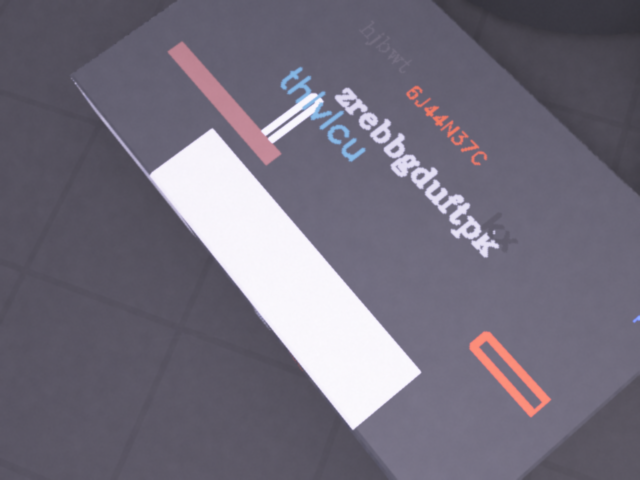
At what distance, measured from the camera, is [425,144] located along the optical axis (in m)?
0.20

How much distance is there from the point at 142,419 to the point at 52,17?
13.3 centimetres

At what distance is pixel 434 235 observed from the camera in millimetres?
191

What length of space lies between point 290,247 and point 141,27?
0.08 m

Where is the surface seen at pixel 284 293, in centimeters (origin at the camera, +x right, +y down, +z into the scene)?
(-0.9, 1.3, 18.9)

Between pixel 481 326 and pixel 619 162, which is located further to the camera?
pixel 619 162

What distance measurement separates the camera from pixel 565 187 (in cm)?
19.3

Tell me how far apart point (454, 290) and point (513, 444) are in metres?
0.04

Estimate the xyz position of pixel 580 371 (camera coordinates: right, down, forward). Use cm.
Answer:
(6.0, 3.0, 17.8)

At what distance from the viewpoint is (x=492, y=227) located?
0.19m

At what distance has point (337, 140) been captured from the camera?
20.2 cm

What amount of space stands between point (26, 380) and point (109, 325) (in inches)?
1.04

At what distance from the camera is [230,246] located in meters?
0.19

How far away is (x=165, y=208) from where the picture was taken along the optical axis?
0.22 metres

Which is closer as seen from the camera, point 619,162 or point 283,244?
point 283,244

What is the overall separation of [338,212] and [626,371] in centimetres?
7.8

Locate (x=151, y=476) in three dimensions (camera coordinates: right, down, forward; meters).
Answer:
(-0.044, 0.061, 0.199)

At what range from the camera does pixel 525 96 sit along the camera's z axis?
20.2cm

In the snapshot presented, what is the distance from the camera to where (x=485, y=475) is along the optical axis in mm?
172

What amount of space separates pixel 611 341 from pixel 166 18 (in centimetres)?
14.6
